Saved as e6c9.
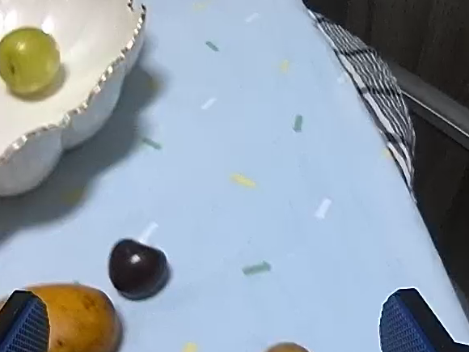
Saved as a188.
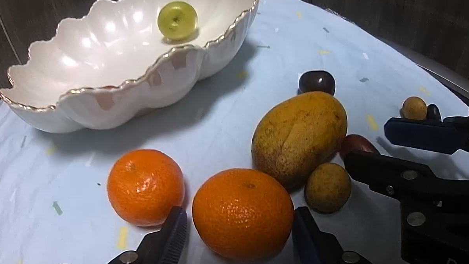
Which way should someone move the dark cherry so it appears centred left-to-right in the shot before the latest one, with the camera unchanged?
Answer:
Right
